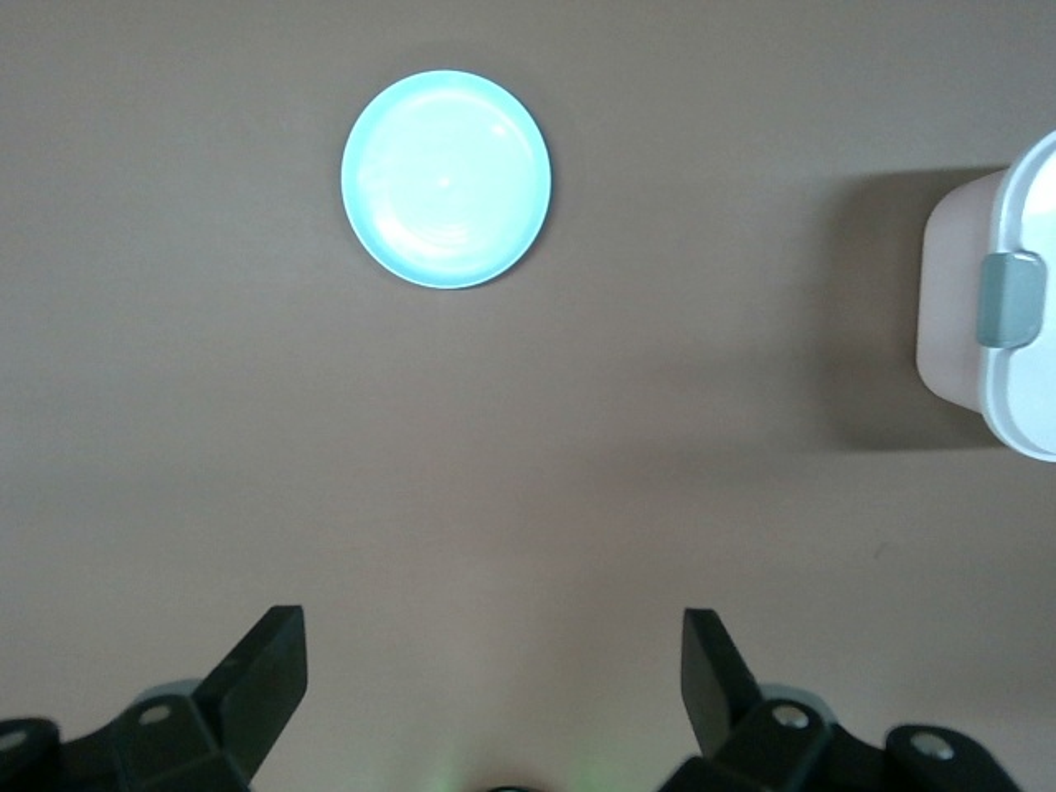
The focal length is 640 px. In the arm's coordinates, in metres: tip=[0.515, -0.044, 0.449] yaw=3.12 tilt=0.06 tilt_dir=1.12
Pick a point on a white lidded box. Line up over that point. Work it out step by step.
White lidded box: at (990, 329)
Spot straight below the gripper: (534, 400)
Offset right in the image ≈ 0.325 m
Offset up in the image ≈ 0.067 m
Image right, in the arm's axes = (cos(yaw), sin(yaw)) = (cos(3.12), sin(3.12)) = (-1.000, 0.022)
Image up, in the arm's axes = (-sin(yaw), cos(yaw)) = (-0.022, -1.000)
Move = offset right · image right + offset up · image up = 0.325 · (-1.000, 0.022) + 0.067 · (-0.022, -1.000) = (-0.326, -0.060) m
Goal = tip + move = (0.515, -0.044) + (-0.326, -0.060) = (0.189, -0.104) m
Length of the move = √((-0.326)² + (-0.060)²) = 0.331 m
Lined up to begin with (within 0.02 m)? 0.331 ≥ 0.02, so no
